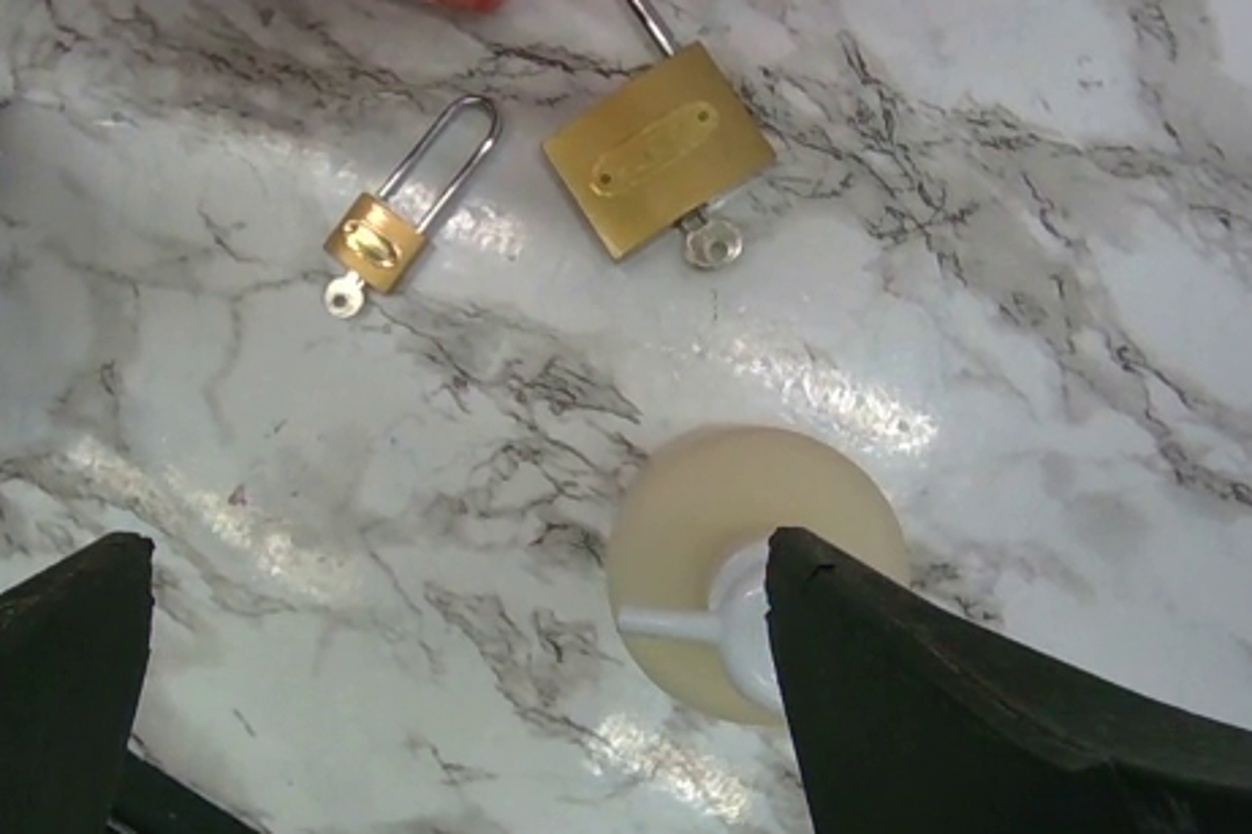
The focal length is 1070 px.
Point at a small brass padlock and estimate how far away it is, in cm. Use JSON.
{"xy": [373, 240], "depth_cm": 39.2}
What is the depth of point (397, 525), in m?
0.40
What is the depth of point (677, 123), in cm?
37.0
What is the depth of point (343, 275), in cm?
40.1
